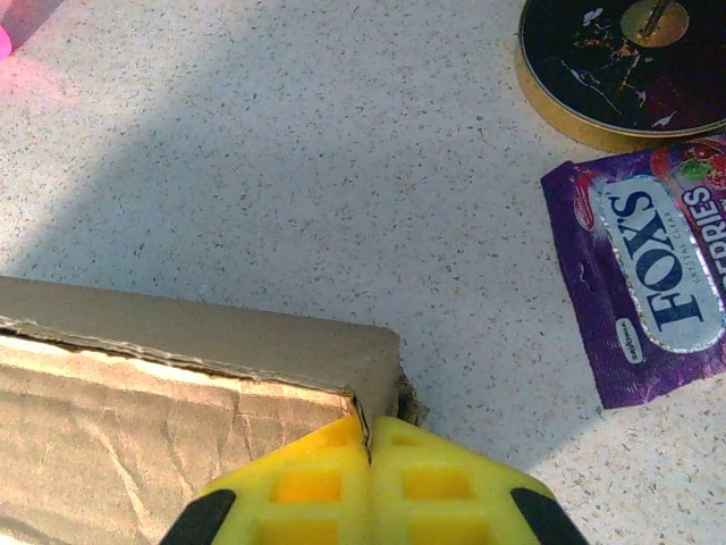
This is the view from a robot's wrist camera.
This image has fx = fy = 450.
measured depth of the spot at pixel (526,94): 28.7 cm
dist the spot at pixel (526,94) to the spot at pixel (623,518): 24.9 cm
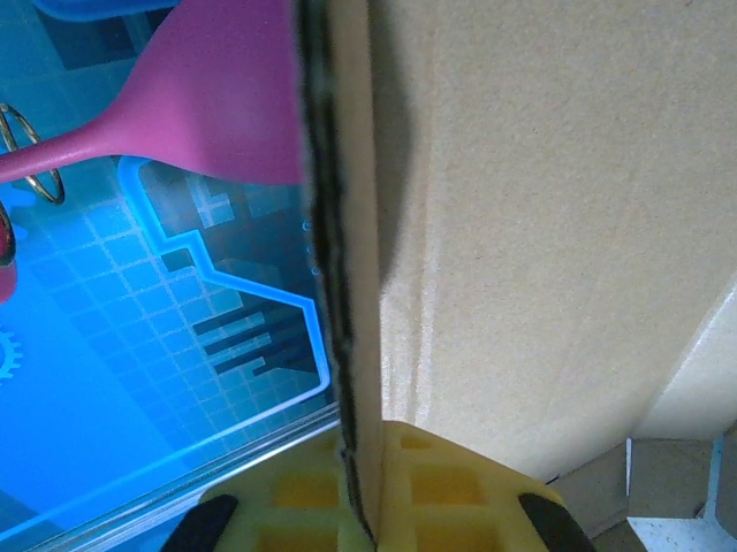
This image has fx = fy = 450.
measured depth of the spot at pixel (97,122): 14.1 cm
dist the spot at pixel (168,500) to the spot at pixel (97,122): 73.5 cm
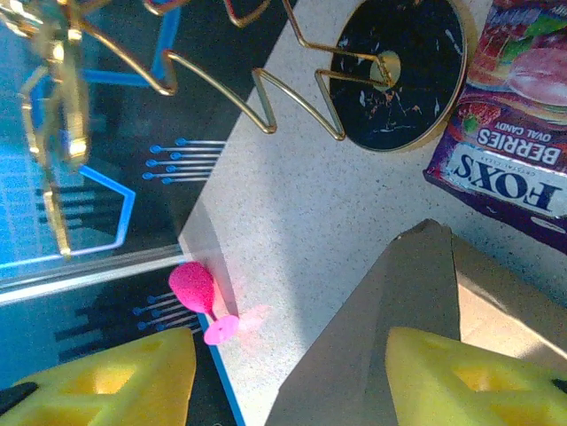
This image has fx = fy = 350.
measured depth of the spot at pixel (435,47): 29.1 cm
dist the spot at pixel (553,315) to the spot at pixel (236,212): 50.0 cm
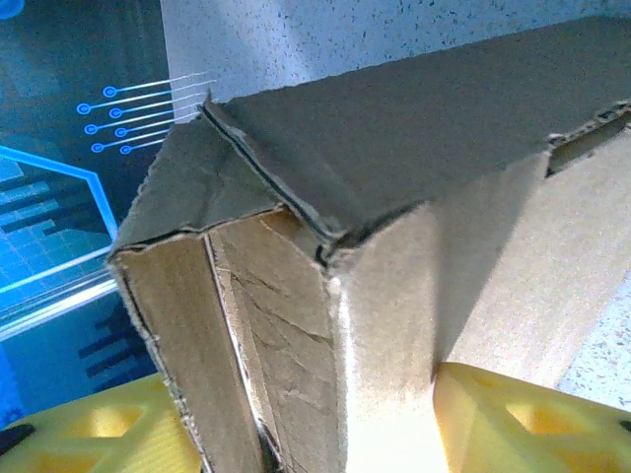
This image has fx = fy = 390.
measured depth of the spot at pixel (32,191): 58.3 cm
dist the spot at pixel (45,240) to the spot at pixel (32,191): 12.5 cm
